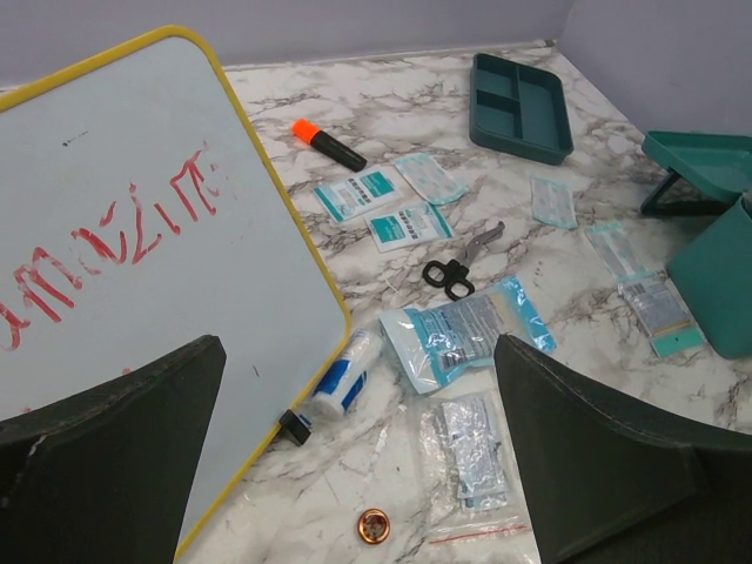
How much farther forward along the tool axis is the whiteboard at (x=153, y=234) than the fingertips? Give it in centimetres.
The along-axis distance from the fingertips to the whiteboard at (x=153, y=234) works out to 12.3 centimetres.
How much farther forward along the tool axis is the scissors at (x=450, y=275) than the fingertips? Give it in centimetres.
The along-axis distance from the fingertips to the scissors at (x=450, y=275) works out to 26.5 centimetres.
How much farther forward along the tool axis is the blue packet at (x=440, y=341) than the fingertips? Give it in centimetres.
The along-axis distance from the fingertips to the blue packet at (x=440, y=341) works out to 16.9 centimetres.
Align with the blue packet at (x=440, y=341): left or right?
Relative to my fingers, the blue packet at (x=440, y=341) is on my right.
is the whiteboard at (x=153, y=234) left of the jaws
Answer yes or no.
Yes
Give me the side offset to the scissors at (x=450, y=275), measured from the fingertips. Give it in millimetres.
I need to move sideways to line up with the scissors at (x=450, y=275), and the move is 87 millimetres right.
